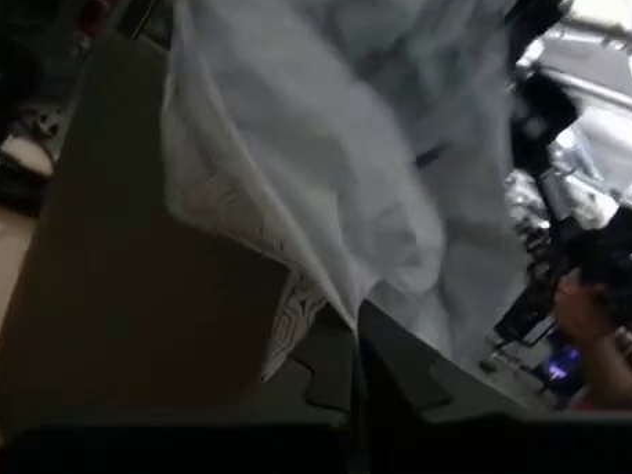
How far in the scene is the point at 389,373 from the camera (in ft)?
0.23

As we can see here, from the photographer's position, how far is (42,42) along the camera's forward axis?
38.7 centimetres

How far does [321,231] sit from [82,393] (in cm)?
17.6

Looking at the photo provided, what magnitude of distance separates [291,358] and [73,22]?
437mm

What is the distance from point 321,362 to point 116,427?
40 mm

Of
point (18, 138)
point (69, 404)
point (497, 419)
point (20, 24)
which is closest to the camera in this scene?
point (497, 419)

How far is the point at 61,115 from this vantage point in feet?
1.48

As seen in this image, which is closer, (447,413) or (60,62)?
(447,413)

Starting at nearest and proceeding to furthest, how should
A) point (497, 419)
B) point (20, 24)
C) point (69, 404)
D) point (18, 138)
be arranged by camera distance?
1. point (497, 419)
2. point (69, 404)
3. point (20, 24)
4. point (18, 138)

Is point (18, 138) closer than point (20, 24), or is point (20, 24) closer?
point (20, 24)

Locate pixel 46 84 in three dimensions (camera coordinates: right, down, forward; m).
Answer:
(-0.249, -0.140, 0.405)

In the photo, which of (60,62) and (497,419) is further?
(60,62)

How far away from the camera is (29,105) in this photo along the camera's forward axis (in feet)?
1.36

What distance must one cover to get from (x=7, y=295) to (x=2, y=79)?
19.4cm

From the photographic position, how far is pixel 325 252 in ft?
0.35

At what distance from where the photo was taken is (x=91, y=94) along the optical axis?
0.20 m

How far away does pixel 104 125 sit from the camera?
0.665ft

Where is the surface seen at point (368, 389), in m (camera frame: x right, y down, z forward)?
(0.010, 0.028, 0.082)

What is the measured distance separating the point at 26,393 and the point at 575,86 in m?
5.06

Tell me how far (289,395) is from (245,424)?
2.7 centimetres

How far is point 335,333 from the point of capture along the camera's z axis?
8.3cm

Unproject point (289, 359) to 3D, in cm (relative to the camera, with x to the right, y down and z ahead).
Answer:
(-0.4, 2.0, 7.1)

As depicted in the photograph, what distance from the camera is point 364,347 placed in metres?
0.08
